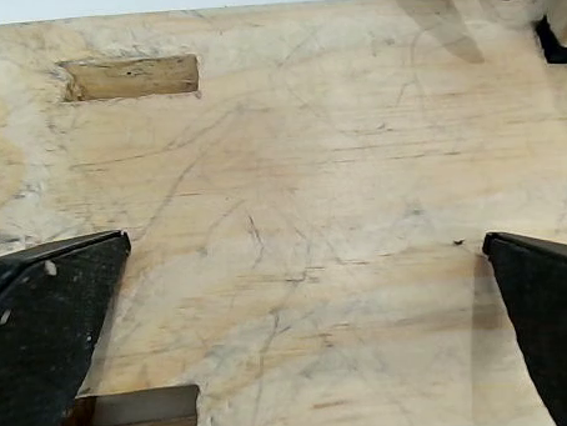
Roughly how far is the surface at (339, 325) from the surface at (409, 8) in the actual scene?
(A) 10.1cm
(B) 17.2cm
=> A
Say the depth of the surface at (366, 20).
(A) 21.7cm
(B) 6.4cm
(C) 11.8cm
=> C
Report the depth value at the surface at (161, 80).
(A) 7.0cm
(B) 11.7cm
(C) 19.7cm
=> B
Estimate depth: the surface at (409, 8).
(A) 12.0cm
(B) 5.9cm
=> A
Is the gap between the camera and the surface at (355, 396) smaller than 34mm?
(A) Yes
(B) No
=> B
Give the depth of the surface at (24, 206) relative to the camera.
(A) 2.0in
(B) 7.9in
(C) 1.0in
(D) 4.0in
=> D
